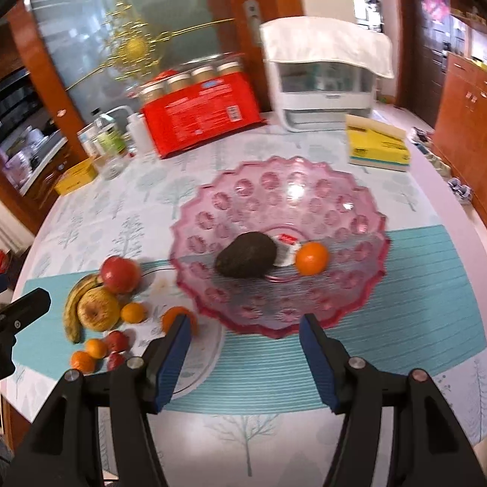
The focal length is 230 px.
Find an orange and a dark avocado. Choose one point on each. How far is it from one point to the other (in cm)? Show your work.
Orange: pixel (311, 259), depth ≈ 26.7 cm
Dark avocado: pixel (249, 256), depth ≈ 27.6 cm
Offset in the image plane ≈ 7.5 cm
Depth offset = 27.6 - 26.7 = 0.9 cm
Distance = sqrt(offset in the image plane^2 + depth offset^2) = sqrt(7.5^2 + 0.9^2) = 7.6 cm
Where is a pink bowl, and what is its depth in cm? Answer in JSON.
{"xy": [297, 198], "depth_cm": 34.8}
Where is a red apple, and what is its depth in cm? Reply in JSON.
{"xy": [120, 274], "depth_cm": 29.7}
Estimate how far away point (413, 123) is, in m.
1.78
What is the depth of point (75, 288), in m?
0.33
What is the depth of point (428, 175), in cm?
36.2
